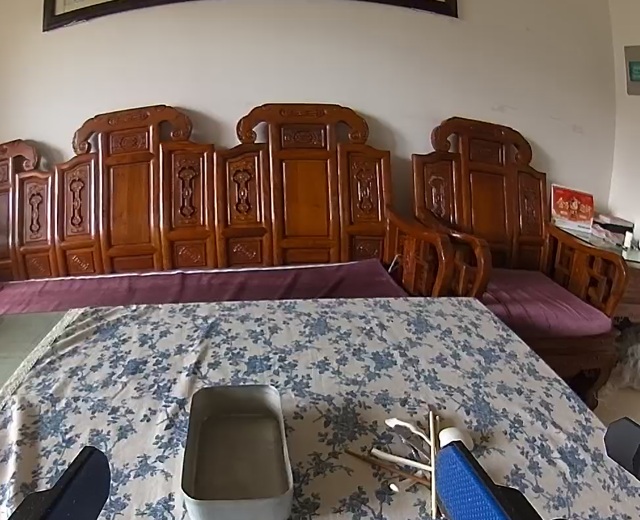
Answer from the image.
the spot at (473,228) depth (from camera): 169 centimetres
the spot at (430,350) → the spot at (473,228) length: 108 centimetres
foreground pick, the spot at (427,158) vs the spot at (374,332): The spot at (374,332)
